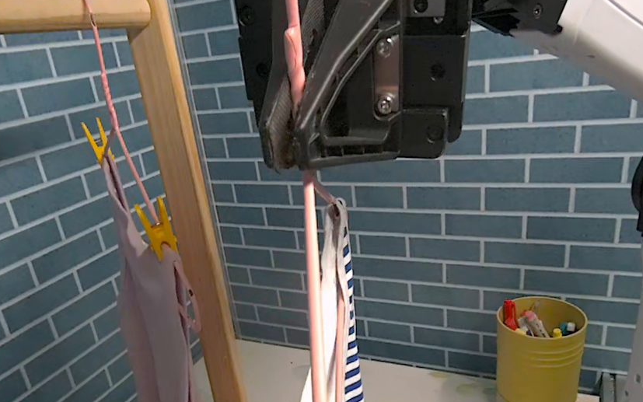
distance camera pixel x=313, y=169

Maybe 0.192 m.

Please report the distance between the lens and pixel x=199, y=64.

Close to 0.972 m.

What's the depth to pixel x=297, y=59?

Pixel x=297, y=59 sits about 0.186 m away.

Pixel x=255, y=197 or pixel x=189, y=122: which one is farther away from the camera?

Pixel x=255, y=197 sits farther back.

What's the camera's distance to pixel x=438, y=359?

Close to 0.938 m.

